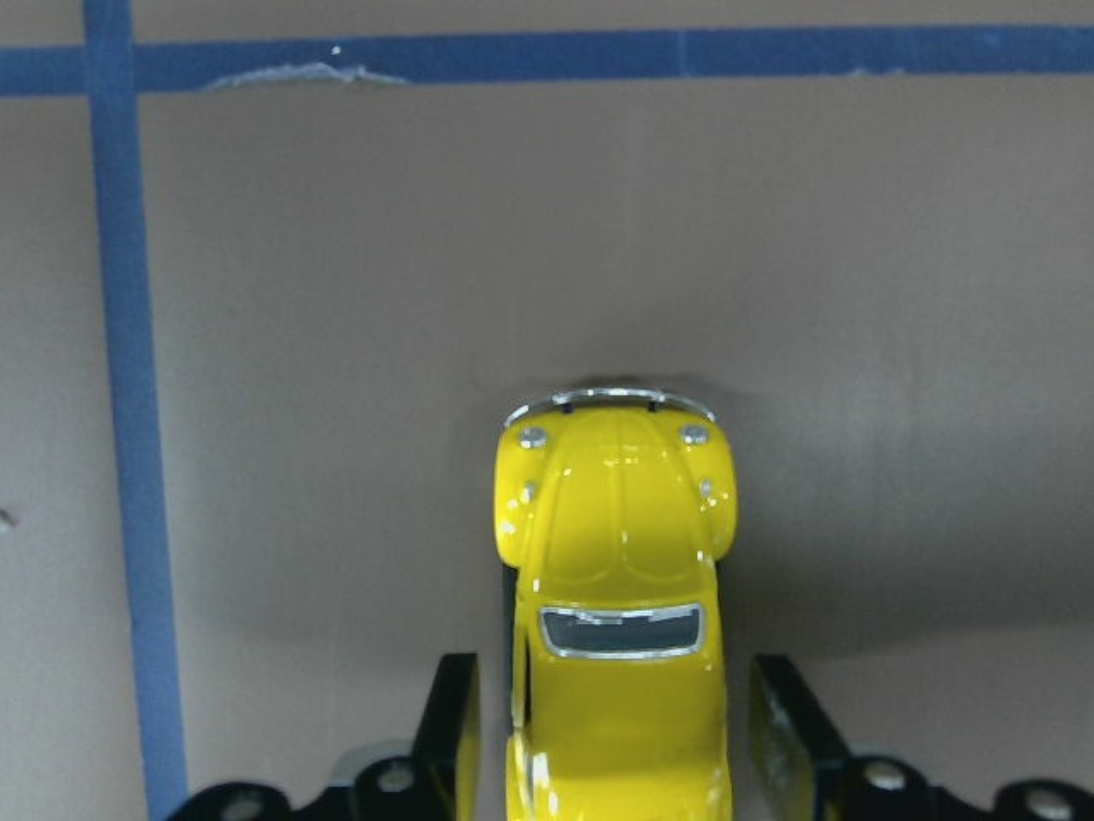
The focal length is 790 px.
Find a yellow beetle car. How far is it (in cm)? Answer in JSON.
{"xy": [612, 478], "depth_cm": 14.4}
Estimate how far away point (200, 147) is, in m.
0.164
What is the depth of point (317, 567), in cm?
17.4
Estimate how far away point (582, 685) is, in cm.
13.8
